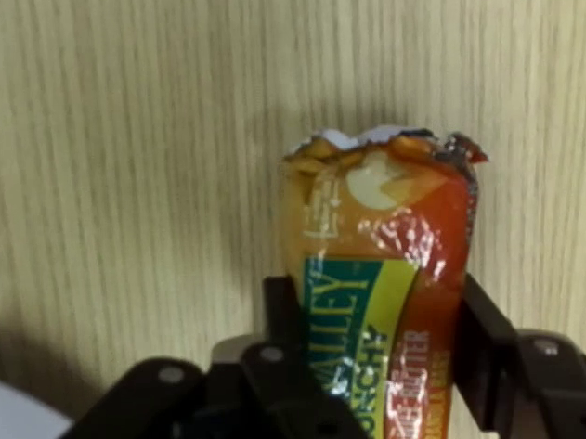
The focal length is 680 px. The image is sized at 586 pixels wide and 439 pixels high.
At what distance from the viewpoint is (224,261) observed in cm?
18.7

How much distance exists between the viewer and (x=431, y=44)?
184 millimetres

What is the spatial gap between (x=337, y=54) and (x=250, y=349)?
0.087 meters

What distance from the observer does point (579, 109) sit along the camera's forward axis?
0.195 m

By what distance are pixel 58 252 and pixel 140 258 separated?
2.2 cm

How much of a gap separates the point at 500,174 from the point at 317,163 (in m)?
0.069

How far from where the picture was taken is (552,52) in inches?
7.49

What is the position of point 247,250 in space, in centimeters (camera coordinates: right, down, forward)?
(-1.3, 0.9, 18.7)

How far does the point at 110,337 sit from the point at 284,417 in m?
0.101

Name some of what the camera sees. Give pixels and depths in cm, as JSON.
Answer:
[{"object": "oblong snack bar", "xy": [373, 215], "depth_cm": 14.6}]

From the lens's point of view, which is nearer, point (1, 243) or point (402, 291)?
point (402, 291)

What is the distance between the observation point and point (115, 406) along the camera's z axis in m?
0.108

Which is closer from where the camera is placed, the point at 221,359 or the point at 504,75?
the point at 221,359

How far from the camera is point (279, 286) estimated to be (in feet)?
0.522

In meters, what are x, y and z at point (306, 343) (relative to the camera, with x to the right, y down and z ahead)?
(0.003, 0.028, 0.149)

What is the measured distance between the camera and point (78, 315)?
18.3 cm

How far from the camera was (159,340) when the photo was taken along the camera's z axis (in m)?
0.188

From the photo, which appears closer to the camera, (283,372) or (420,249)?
(283,372)
